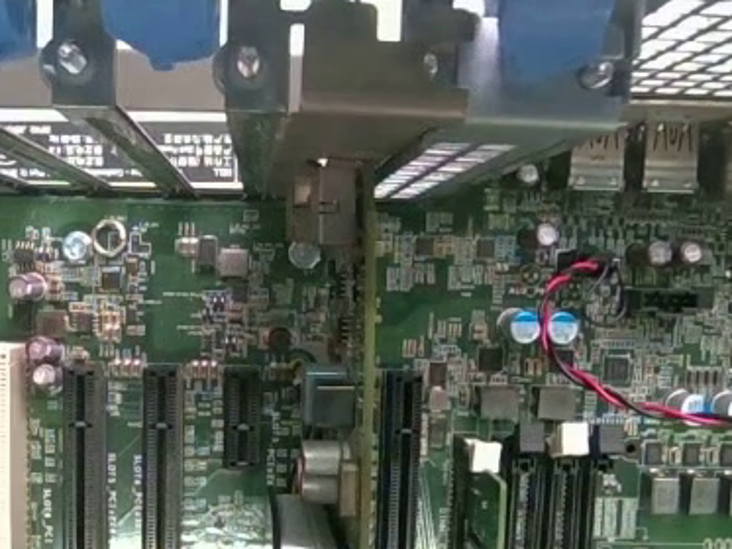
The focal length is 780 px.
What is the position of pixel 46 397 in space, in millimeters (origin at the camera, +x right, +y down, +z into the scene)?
(-83, 32, 190)

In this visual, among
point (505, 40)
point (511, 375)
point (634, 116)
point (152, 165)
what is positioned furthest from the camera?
point (511, 375)

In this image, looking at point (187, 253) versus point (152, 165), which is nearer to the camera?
point (152, 165)

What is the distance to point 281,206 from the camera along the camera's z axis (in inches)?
7.89

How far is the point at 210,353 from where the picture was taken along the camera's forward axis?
0.647 ft

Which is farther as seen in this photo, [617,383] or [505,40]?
[617,383]

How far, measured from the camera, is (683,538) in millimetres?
214

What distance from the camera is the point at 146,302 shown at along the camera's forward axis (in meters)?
0.20

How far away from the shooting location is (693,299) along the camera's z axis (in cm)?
20.1

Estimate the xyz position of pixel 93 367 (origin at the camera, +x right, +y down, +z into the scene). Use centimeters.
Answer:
(-6.9, 2.3, 18.8)

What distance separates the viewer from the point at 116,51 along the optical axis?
0.09 metres

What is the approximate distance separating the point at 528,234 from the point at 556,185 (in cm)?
1.4

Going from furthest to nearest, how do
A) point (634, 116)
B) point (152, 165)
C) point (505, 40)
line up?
point (634, 116), point (152, 165), point (505, 40)

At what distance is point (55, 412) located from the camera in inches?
7.52

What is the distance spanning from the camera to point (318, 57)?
0.306 ft

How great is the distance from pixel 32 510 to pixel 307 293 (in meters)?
0.09

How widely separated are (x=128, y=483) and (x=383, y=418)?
0.226ft

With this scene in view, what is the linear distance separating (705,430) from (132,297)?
0.16 metres

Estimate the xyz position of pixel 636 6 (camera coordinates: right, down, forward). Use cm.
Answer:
(3.1, -3.1, 9.7)

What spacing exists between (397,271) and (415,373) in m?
0.03

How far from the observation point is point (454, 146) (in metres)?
0.11

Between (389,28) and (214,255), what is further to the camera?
(214,255)

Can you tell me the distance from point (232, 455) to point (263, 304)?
0.04 m
